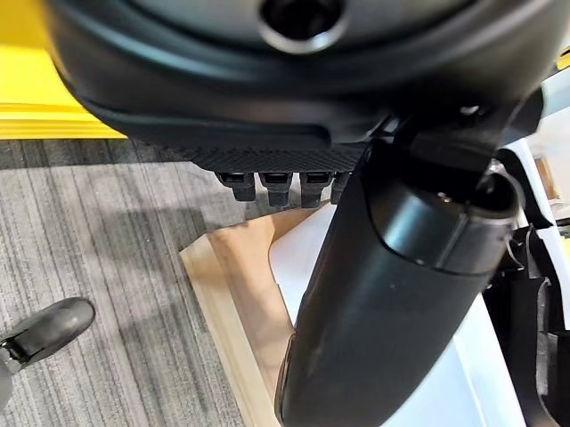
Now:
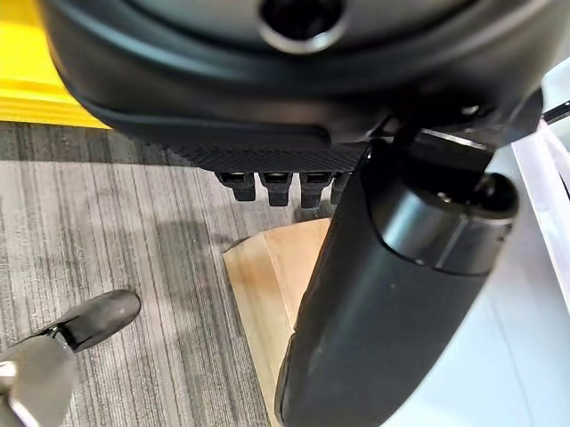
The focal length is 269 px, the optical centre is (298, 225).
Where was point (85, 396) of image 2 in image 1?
[48, 404]
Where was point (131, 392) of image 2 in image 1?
[94, 396]
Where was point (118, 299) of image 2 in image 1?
[70, 308]
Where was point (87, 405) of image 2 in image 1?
[51, 412]
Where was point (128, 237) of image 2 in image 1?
[74, 244]
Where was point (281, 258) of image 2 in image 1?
[230, 257]
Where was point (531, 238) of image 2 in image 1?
hidden
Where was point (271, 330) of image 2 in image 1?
[229, 326]
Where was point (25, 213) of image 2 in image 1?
out of view
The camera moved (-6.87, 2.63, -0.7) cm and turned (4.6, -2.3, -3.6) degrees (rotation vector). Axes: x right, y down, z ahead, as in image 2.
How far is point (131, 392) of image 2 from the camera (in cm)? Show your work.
In image 1: (94, 396)
Lens distortion: small
Corrected for the turn = (94, 396) rotated by (-4.6, 2.3, 3.6) degrees = (89, 409)
Disparity in x = 89 - 131 = -42 px
Pixels from centre = 89 - 298 = -209 px
Depth = (focal length × move right - pixels from centre × move ahead) / disparity = (269 × (-6.87) - (-209) × (-0.7)) / (-42) = (-1848.03 - 146.3) / (-42) = -1994.33 / (-42) = 47.5 cm
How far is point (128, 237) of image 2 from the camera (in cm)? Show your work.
In image 1: (74, 244)
Lens distortion: small
Corrected for the turn = (74, 244) rotated by (-4.6, 2.3, 3.6) degrees = (89, 251)
Disparity in x = 89 - 128 = -39 px
Pixels from centre = 89 - 298 = -209 px
Depth = (focal length × move right - pixels from centre × move ahead) / disparity = (269 × (-6.87) - (-209) × (-0.7)) / (-39) = (-1848.03 - 146.3) / (-39) = -1994.33 / (-39) = 51.1 cm
